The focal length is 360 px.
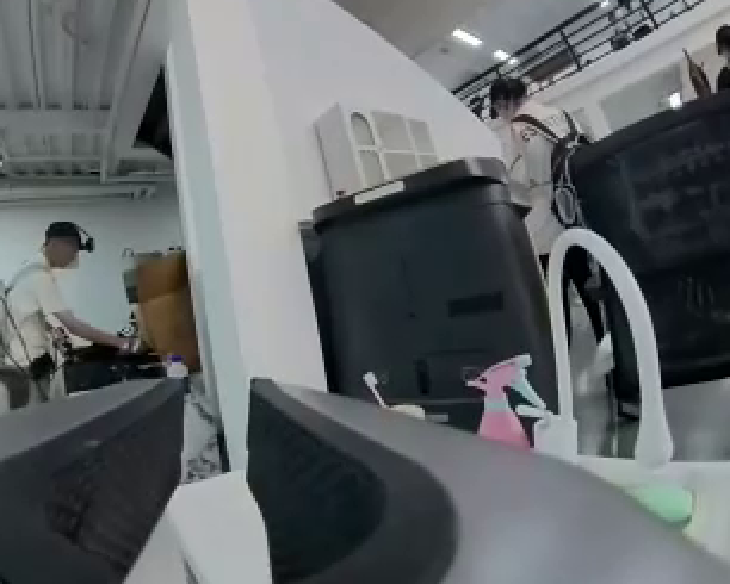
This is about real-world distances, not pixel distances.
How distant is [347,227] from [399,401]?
471 mm

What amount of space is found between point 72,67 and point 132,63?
650 millimetres

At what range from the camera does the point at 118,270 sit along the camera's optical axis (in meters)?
3.56

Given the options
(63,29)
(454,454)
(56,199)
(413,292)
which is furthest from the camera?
(56,199)

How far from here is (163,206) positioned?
3.93 m

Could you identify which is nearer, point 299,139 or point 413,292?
point 413,292

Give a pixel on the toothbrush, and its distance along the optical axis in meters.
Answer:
[370,382], 0.996 meters

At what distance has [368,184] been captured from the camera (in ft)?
7.23

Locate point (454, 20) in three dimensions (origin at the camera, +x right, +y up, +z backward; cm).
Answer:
(180.7, 427.0, -516.6)

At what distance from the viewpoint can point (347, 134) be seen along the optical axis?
2.15 meters

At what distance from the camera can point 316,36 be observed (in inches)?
93.48

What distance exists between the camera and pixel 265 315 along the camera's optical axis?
2.986ft

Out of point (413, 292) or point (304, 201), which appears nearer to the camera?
point (413, 292)

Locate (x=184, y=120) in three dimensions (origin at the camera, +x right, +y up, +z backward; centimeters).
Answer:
(-53.0, 52.3, -92.1)

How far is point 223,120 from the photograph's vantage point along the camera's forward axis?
2.788ft

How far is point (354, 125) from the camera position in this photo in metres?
2.21

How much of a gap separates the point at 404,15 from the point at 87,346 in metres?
7.06

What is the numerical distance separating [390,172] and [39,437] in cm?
245.8
